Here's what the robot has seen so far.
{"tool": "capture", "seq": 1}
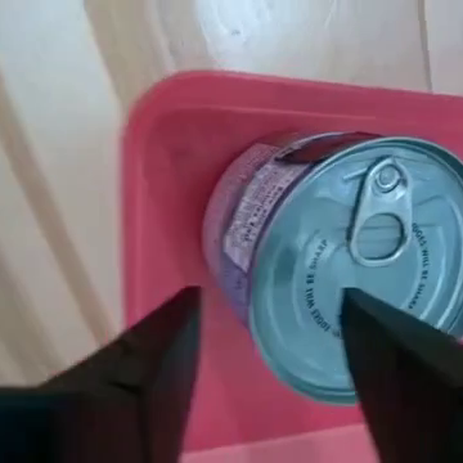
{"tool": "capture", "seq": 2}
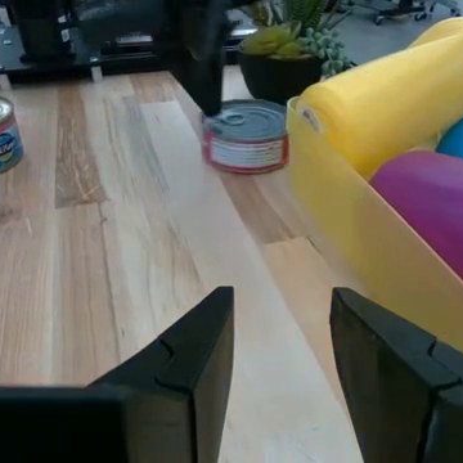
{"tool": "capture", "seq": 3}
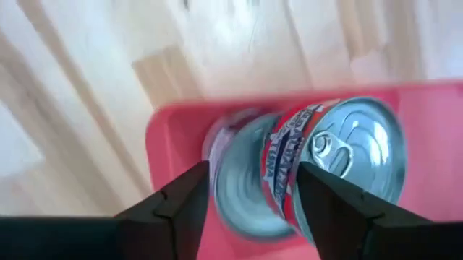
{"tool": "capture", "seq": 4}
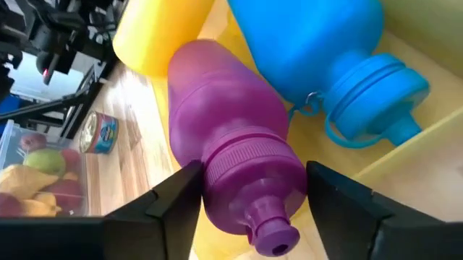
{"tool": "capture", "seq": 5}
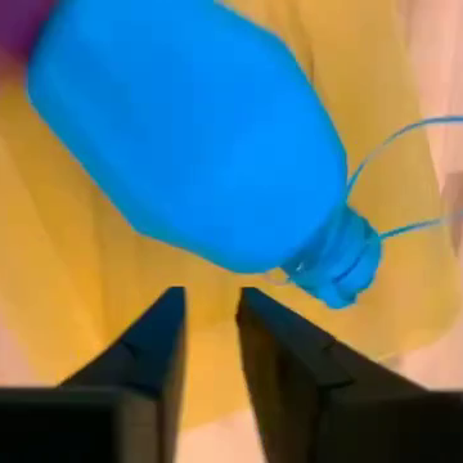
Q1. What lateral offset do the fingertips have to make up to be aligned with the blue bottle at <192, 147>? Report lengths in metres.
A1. Left by 0.004 m

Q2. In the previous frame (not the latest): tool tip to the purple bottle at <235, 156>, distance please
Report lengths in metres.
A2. 0.022 m

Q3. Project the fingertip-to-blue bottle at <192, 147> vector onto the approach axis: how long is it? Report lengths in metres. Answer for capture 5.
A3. 0.046 m

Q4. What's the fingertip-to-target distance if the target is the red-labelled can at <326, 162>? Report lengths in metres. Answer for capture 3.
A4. 0.040 m

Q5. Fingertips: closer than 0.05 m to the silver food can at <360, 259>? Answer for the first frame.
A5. Yes

